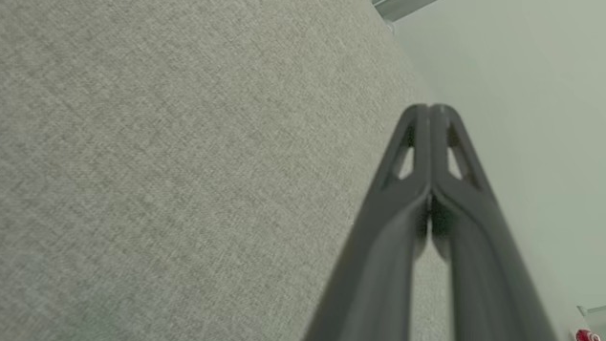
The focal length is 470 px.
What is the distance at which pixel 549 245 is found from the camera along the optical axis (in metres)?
0.980

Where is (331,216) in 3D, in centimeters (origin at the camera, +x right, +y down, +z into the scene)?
(1.6, 2.4, 26.1)

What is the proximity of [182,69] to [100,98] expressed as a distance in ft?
0.128

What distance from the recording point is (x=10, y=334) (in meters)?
0.156

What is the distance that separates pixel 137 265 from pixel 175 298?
0.019m

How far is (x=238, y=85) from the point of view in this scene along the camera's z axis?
238 mm

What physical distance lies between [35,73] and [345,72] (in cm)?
18.6

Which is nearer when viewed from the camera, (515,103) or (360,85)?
(360,85)

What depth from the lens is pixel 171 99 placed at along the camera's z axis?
209 millimetres

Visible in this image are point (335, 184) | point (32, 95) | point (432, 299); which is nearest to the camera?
point (32, 95)

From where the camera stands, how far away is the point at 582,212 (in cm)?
89.5

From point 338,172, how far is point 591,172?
0.769m

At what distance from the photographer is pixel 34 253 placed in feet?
0.538

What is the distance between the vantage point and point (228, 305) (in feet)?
0.671

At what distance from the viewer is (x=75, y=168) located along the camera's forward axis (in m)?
0.177

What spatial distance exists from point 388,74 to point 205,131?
19.9 centimetres

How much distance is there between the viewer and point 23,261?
162 millimetres

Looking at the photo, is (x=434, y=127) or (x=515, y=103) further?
(x=515, y=103)

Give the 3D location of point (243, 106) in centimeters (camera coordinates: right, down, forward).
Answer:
(-2.8, -3.2, 23.7)

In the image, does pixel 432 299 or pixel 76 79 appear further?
pixel 432 299

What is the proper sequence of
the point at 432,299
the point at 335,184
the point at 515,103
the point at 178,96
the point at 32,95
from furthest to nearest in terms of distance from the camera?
the point at 515,103
the point at 432,299
the point at 335,184
the point at 178,96
the point at 32,95

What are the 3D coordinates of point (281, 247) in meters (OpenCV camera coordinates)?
(-0.009, 0.035, 0.231)
